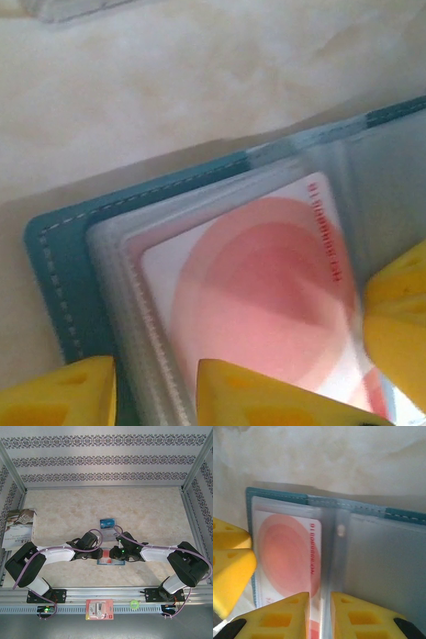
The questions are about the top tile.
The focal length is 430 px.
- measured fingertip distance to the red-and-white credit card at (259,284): 3 centimetres
